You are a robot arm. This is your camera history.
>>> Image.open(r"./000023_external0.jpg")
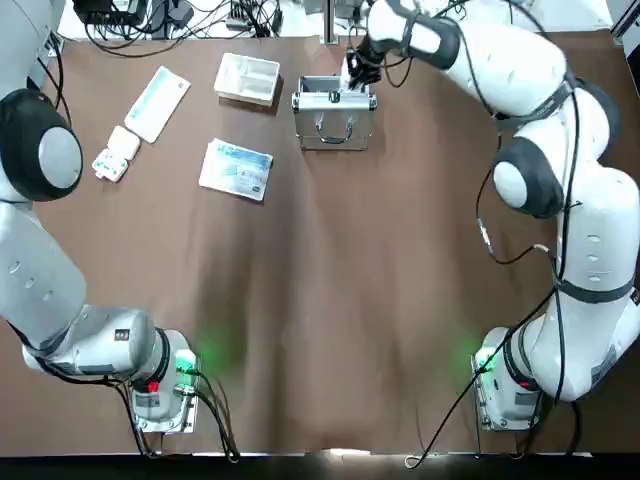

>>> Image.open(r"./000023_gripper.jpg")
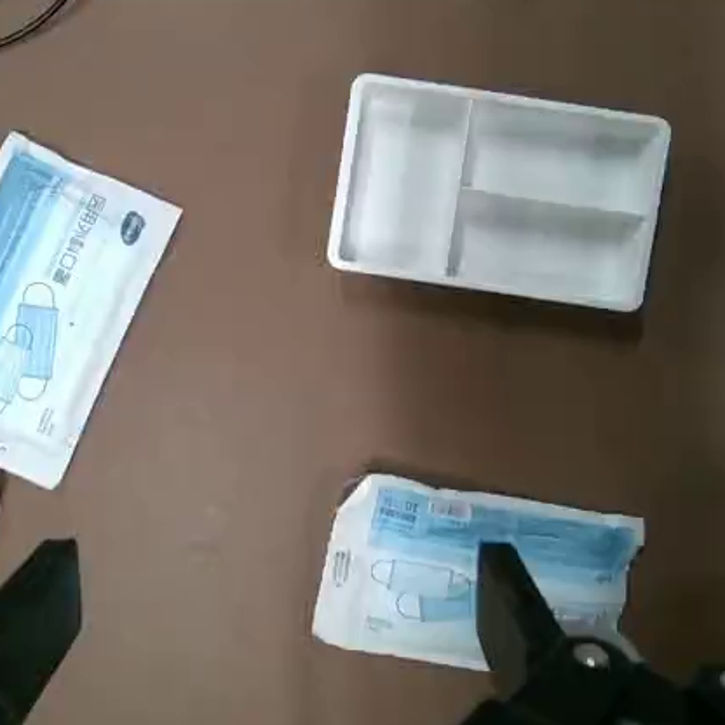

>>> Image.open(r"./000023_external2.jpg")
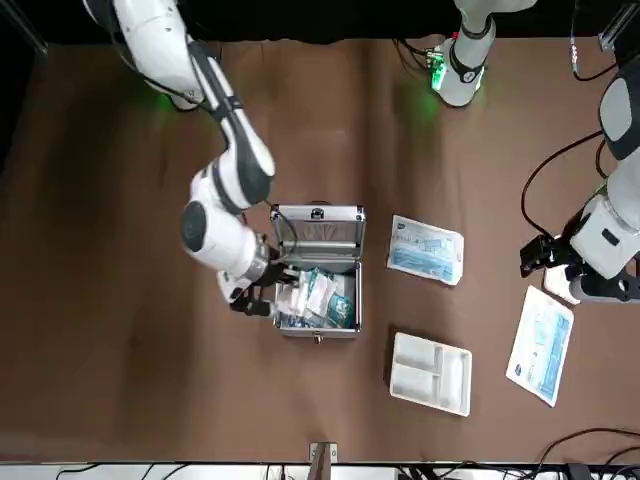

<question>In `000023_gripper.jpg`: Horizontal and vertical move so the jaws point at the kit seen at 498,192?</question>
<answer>right 14.2 cm, up 11.1 cm</answer>
